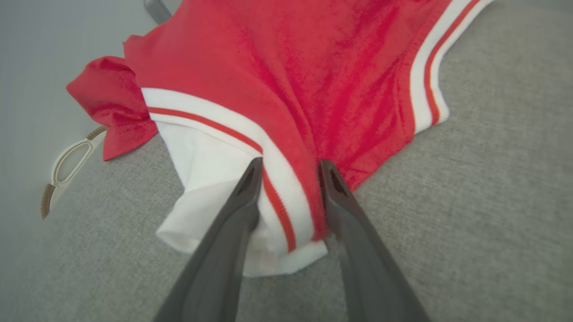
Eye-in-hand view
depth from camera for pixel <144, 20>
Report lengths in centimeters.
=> About 50.8 cm.
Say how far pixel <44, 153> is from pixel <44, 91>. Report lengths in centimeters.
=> About 12.4 cm.
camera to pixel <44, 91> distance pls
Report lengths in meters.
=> About 0.396 m.
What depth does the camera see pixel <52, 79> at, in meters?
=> About 0.402 m.
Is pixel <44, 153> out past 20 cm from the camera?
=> Yes.
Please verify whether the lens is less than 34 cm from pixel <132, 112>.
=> Yes.
